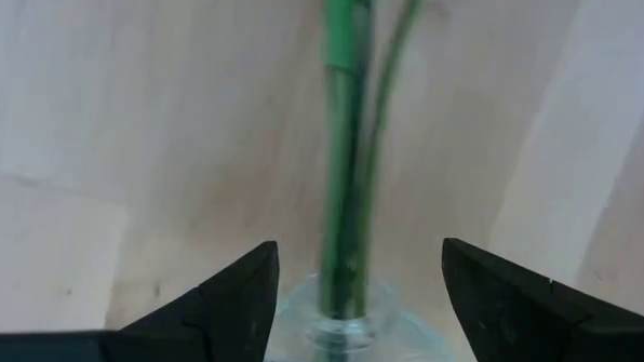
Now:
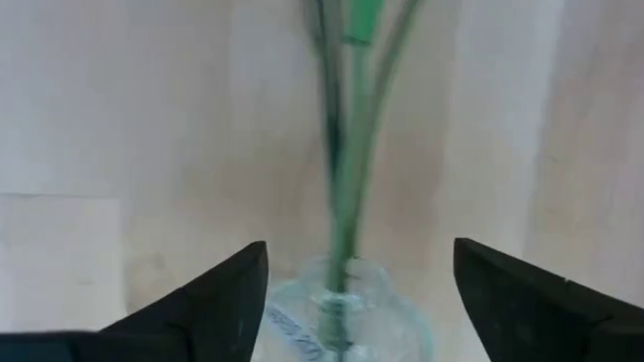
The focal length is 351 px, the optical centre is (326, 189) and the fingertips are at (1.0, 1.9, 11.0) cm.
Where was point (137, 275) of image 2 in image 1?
[126, 294]
